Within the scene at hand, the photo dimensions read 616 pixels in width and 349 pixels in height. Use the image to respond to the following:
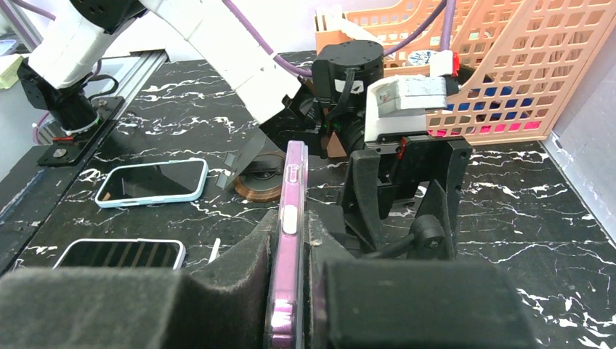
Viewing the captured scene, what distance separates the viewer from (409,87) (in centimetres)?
22.7

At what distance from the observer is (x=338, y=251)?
92 millimetres

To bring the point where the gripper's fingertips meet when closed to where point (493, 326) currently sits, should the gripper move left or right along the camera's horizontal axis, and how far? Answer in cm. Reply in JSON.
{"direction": "right", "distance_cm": 2.6}

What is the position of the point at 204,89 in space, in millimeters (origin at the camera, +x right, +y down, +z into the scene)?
(-214, -181, 647)

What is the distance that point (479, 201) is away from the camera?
392 mm

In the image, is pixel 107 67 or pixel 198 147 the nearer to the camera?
pixel 198 147

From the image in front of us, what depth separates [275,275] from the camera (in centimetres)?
10.2

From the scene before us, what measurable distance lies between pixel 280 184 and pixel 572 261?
1.123ft

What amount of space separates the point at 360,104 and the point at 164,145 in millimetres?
363

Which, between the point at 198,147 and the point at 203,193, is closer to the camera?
the point at 203,193

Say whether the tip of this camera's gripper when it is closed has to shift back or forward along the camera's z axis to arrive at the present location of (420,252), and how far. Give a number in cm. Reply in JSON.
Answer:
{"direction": "forward", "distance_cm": 8.0}

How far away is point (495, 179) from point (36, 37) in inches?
40.47

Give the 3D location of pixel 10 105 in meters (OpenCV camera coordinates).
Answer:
(-0.651, -0.159, 0.681)

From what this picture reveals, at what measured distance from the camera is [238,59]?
333mm

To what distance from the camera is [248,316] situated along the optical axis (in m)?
0.064

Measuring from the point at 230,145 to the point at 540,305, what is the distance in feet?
1.468

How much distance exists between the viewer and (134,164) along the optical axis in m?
0.484

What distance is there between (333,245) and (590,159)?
1.489ft

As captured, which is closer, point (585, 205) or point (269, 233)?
point (269, 233)

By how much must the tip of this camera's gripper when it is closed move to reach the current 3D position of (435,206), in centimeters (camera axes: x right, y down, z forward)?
(12.8, 1.0, 14.7)

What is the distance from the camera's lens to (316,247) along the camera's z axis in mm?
94

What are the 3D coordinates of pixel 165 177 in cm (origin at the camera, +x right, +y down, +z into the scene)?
(-20.9, 0.0, 46.0)

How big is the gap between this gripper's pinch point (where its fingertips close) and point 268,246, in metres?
0.051

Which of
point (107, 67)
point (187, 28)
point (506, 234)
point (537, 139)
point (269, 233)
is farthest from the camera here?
point (107, 67)

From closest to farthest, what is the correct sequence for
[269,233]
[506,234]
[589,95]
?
[269,233] < [506,234] < [589,95]

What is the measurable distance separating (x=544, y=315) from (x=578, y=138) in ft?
0.825

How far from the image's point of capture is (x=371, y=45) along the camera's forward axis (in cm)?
31.0
